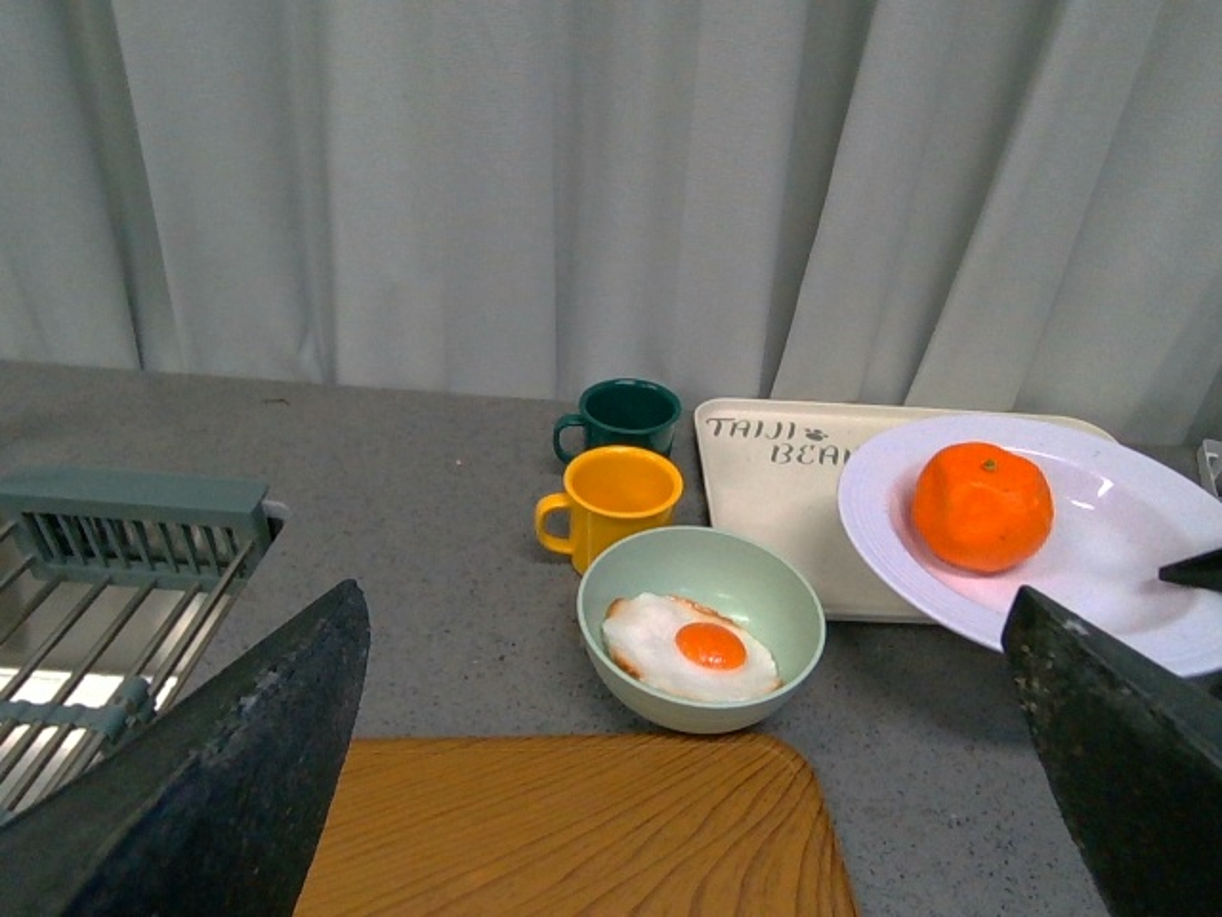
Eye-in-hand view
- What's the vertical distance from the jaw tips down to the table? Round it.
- To bring its tips level with the table, the hand must descend 28cm.
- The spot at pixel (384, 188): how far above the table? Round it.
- Measured up from the table, the spot at pixel (384, 188) is at 19cm.
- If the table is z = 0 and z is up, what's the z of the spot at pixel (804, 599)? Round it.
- The spot at pixel (804, 599) is 6cm above the table.
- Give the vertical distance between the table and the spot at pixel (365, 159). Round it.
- The spot at pixel (365, 159) is 21cm above the table.
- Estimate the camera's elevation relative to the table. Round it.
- The camera is 35cm above the table.
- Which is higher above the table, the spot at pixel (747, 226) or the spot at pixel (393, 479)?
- The one that's higher is the spot at pixel (747, 226).
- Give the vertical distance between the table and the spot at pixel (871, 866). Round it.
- The spot at pixel (871, 866) is 0cm above the table.
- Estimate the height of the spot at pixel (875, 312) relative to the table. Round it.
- Relative to the table, the height of the spot at pixel (875, 312) is 11cm.
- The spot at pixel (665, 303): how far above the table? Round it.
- The spot at pixel (665, 303) is 10cm above the table.
